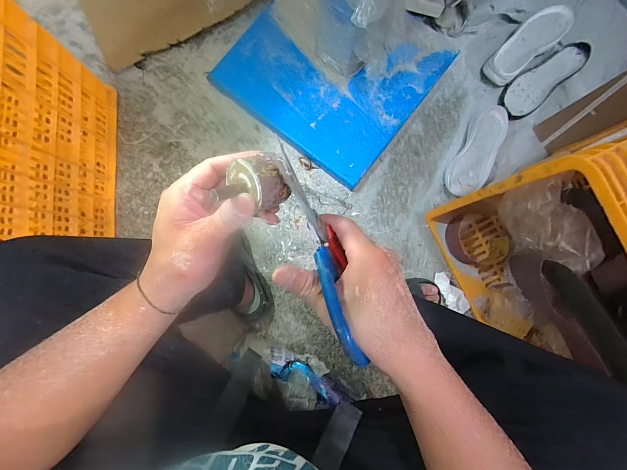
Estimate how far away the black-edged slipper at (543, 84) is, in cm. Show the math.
Edge pixels: (505, 109), (590, 44)
Actual size parallel to the image plane ≈ 29.2 cm
Size in the image = sqrt((590 - 505)^2 + (109 - 44)^2) = 107 px
Focal length ≈ 290 px
Depth = focal length * actual size / size in the image = 290 * 29.2 / 107 = 79.1 cm
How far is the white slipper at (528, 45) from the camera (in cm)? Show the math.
Edge pixels: (486, 77), (570, 9)
Actual size parallel to the image plane ≈ 29.5 cm
Size in the image = sqrt((570 - 486)^2 + (77 - 9)^2) = 108 px
Depth = focal length * actual size / size in the image = 290 * 29.5 / 108 = 79.2 cm
